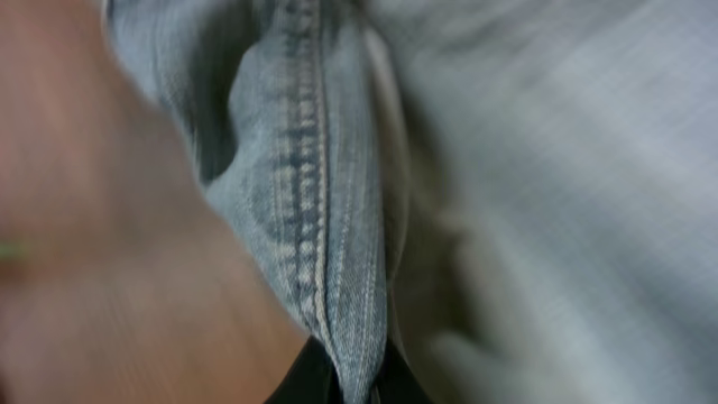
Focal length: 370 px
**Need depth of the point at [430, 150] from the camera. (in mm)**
157

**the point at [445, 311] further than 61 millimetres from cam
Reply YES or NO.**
YES

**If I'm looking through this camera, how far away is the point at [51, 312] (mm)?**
262

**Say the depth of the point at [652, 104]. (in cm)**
12.5

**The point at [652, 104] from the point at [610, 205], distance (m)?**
0.037

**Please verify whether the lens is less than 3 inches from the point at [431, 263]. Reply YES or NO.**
NO

